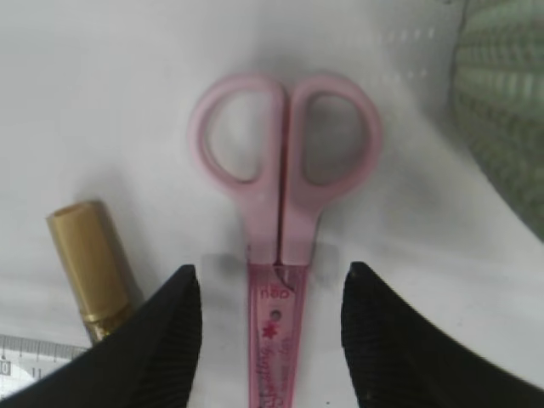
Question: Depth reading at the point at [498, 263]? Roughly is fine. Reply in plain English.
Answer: About 13 centimeters from the camera.

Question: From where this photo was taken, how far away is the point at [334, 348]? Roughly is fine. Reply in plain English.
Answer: Depth: 14 centimeters.

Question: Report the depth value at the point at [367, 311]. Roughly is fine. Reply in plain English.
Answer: Its depth is about 9 centimeters.

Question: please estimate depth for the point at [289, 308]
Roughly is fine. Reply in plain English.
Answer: I'd say 13 centimeters.

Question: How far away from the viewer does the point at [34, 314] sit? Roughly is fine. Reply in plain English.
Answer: 13 centimeters from the camera.

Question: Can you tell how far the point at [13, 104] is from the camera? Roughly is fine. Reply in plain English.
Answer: The depth is 12 centimeters.

